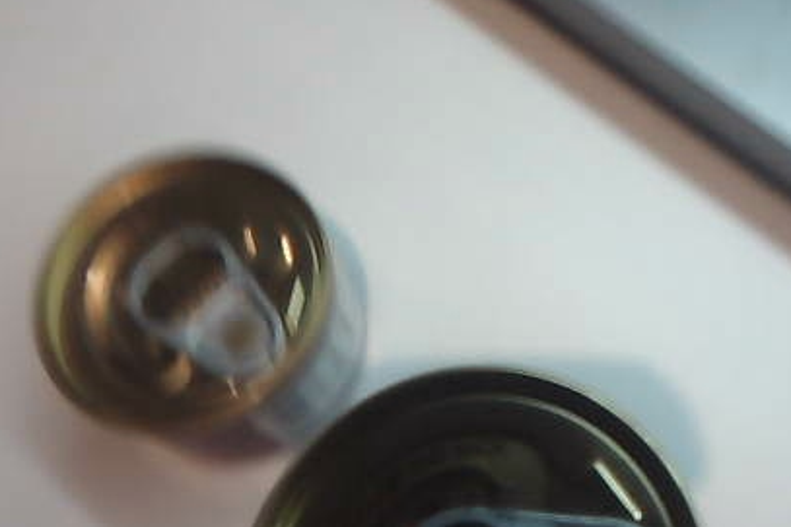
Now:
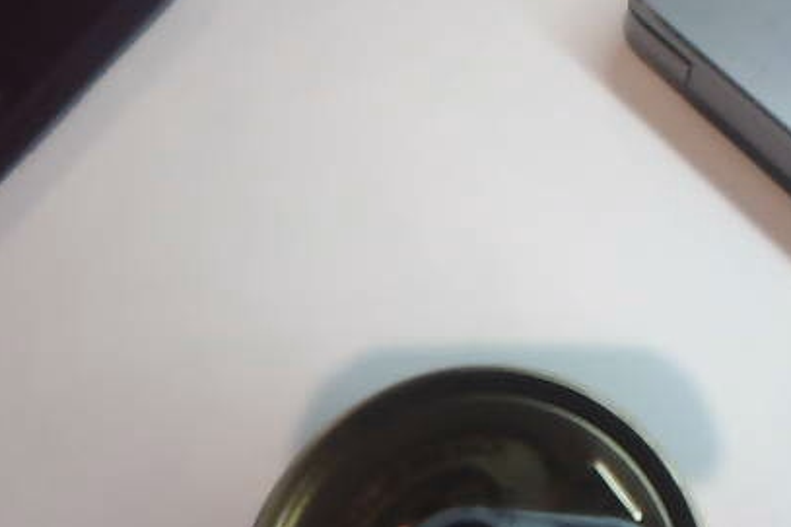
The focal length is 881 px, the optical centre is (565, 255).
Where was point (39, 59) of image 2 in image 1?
out of view
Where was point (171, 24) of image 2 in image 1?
out of view
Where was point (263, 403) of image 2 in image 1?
[2, 196]
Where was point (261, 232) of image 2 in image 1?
out of view
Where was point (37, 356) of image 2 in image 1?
out of view
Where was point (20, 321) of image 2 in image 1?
out of view
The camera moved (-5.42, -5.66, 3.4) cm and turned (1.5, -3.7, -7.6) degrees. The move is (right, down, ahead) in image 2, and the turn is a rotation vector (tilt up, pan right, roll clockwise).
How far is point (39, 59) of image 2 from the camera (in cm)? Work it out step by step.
Match in image 1: out of view, so can't triangulate
Depth by eye ≈ 21.1 cm
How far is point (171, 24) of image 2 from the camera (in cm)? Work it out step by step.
Match in image 1: out of view, so can't triangulate
Depth by eye ≈ 23.0 cm
